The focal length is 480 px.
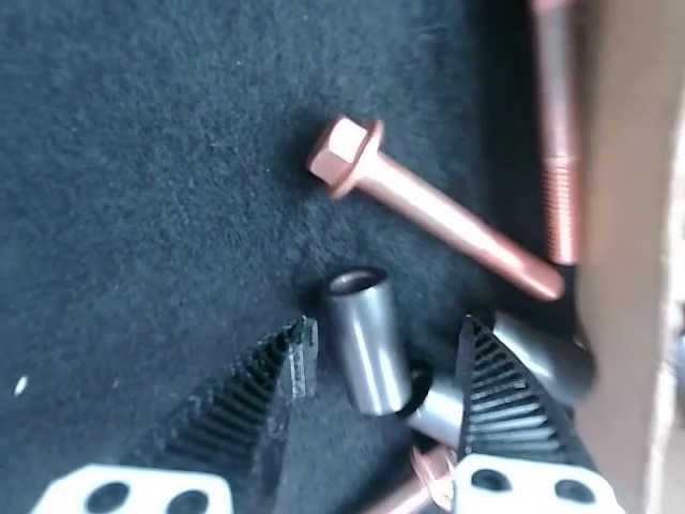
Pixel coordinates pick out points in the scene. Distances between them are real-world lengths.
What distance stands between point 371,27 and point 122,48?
0.213ft

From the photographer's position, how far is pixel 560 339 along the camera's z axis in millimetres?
162

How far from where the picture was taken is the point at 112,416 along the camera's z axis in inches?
5.96

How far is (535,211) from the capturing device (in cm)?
15.6

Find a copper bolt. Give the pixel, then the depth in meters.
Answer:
(428, 209), 0.136 meters

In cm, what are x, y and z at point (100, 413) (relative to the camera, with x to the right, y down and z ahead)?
(-7.4, 5.0, 15.1)

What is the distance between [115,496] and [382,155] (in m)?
0.095

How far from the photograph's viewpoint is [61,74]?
12.3cm

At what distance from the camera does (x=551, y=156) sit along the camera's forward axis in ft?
0.463

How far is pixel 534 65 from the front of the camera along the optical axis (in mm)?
139

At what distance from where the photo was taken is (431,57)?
0.450 ft

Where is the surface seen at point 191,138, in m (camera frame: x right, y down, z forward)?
(-0.040, -0.030, 0.132)

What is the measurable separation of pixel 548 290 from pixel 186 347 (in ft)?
0.377

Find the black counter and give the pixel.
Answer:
[130, 161]

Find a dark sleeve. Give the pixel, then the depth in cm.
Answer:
(363, 341), 13.8 cm

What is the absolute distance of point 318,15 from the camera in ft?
0.424
